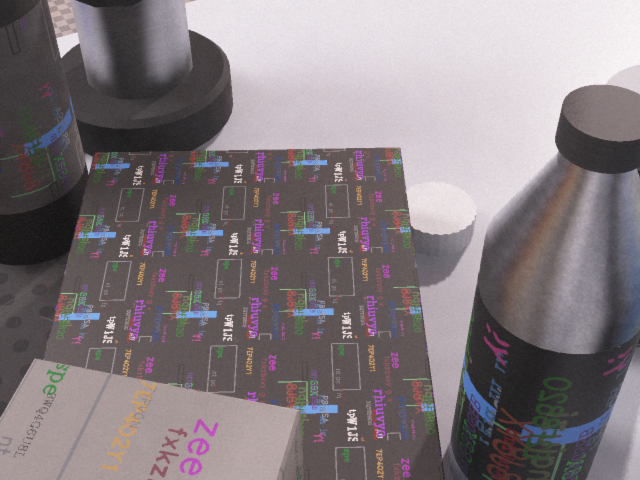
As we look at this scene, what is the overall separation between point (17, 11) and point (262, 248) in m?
0.160

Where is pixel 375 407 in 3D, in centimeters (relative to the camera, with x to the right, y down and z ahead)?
(2.3, 6.9, 37.6)

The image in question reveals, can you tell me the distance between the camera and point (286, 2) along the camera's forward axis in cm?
73.3

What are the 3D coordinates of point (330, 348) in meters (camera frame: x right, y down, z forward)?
(0.005, 0.047, 0.398)

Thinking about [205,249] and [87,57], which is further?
[87,57]

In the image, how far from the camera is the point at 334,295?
42.1cm

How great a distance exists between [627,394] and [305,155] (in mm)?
207

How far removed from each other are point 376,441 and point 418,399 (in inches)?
1.08

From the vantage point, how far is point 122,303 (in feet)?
1.371

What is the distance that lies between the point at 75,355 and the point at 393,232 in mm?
162

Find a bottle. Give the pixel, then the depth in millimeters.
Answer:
(556, 303), 310 millimeters

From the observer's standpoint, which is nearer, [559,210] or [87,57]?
[559,210]

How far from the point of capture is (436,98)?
63.9 cm

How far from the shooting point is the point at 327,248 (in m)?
0.443

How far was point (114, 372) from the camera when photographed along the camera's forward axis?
15.34 inches

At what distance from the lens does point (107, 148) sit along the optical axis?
1.895 feet

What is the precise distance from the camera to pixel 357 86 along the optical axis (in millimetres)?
650

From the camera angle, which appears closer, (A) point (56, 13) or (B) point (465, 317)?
(B) point (465, 317)
